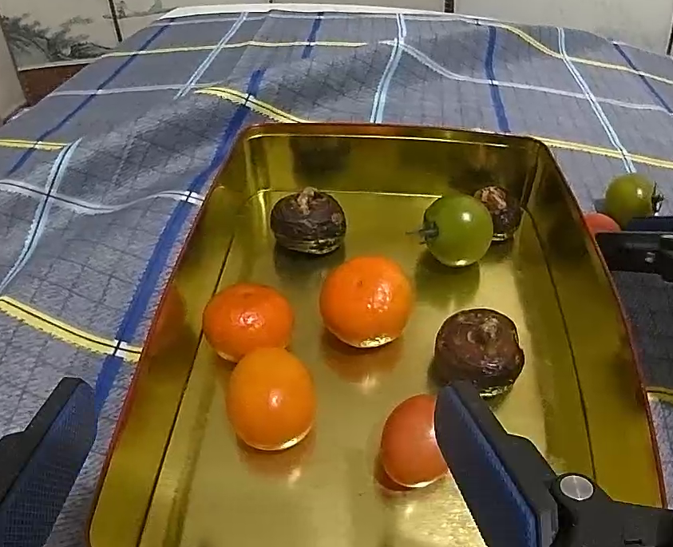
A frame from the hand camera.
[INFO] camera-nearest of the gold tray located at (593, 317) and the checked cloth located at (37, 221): gold tray
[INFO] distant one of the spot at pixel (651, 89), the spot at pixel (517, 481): spot at pixel (651, 89)
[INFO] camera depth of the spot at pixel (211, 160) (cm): 32
